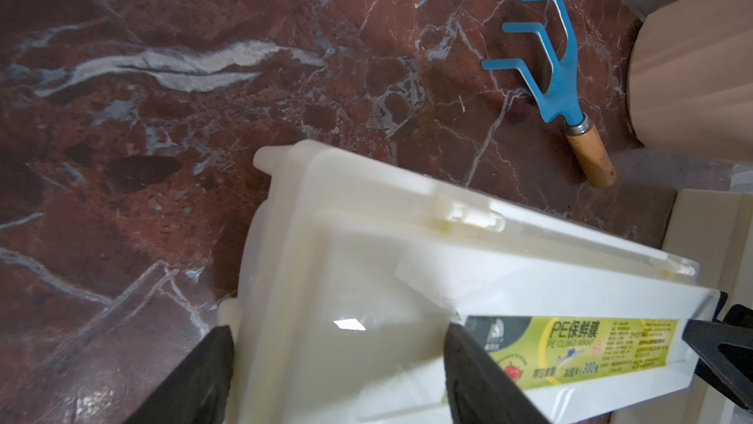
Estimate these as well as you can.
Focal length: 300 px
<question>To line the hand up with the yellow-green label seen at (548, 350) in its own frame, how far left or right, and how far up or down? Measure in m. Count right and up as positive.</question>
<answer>0.091, -0.034</answer>
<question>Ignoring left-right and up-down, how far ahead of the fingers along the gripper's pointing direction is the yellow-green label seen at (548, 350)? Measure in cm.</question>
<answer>2.0</answer>
